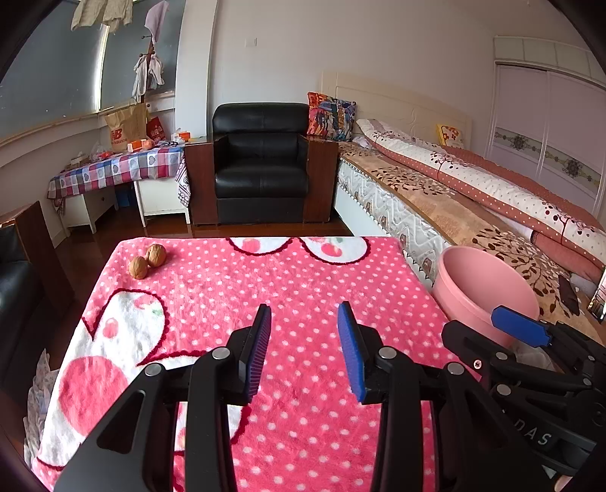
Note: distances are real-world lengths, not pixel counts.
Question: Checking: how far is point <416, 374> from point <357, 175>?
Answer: 1.19 m

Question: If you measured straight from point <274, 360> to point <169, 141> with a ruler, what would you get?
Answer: 1.73 m

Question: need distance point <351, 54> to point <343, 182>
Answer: 1.31 m

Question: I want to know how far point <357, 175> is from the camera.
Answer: 1.15 m

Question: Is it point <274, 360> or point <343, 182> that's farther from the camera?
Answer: point <343, 182>

